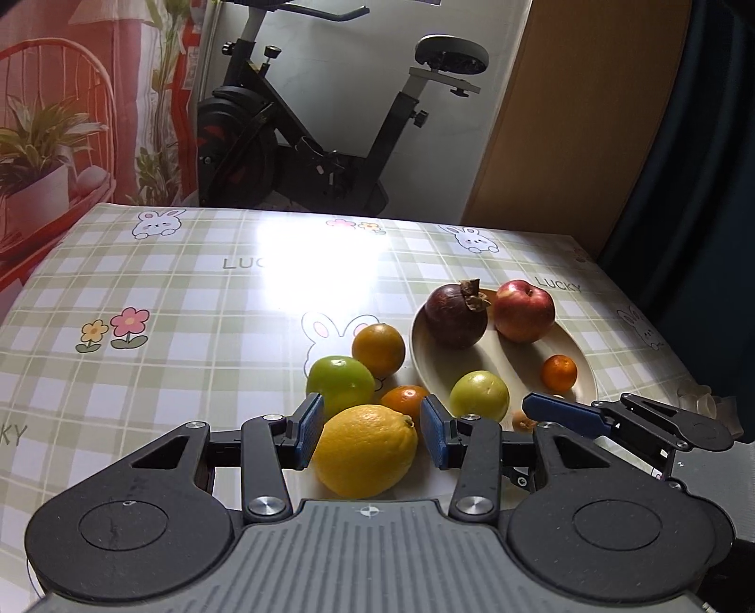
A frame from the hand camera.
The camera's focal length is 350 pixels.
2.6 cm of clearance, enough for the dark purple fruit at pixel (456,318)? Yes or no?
no

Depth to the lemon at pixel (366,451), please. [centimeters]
18.4 cm

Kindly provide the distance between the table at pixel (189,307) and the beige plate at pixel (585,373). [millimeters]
395 mm

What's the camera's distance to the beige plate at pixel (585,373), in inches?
12.0 in

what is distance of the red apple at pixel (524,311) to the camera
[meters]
0.313 m

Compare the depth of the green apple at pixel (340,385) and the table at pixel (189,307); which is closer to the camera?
the green apple

